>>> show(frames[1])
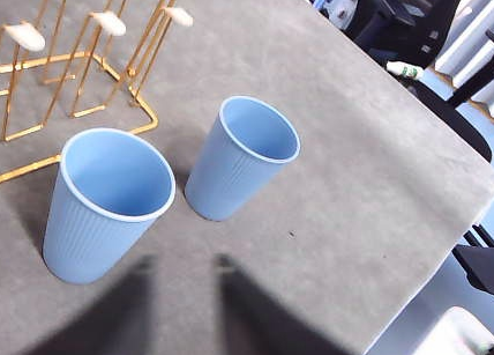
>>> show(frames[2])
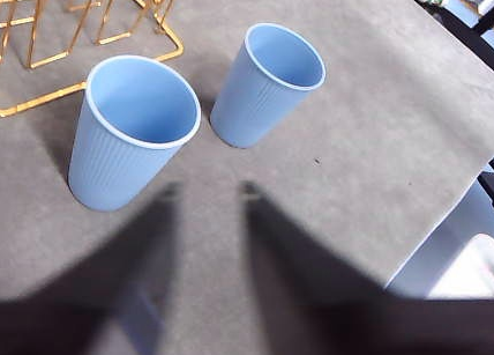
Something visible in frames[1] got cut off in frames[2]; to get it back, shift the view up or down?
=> up
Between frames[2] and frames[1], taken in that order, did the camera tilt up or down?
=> up
